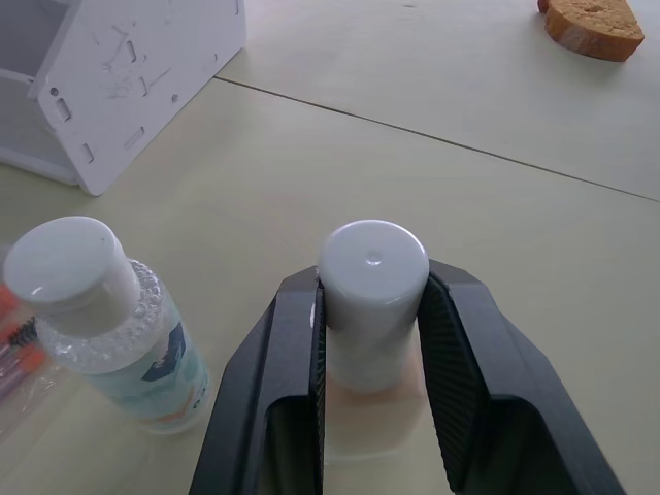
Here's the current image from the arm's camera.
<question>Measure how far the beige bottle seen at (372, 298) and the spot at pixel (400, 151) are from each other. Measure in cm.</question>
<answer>Around 20.6 centimetres.</answer>
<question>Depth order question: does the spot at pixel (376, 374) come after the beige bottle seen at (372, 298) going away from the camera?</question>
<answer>Yes.</answer>
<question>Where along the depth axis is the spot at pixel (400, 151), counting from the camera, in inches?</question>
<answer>Around 10.6 inches.</answer>
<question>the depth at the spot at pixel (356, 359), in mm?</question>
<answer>Around 99 millimetres.</answer>
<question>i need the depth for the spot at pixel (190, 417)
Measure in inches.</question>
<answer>Around 6.0 inches.</answer>
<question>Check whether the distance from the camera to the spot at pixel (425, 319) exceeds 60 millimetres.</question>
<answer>Yes.</answer>
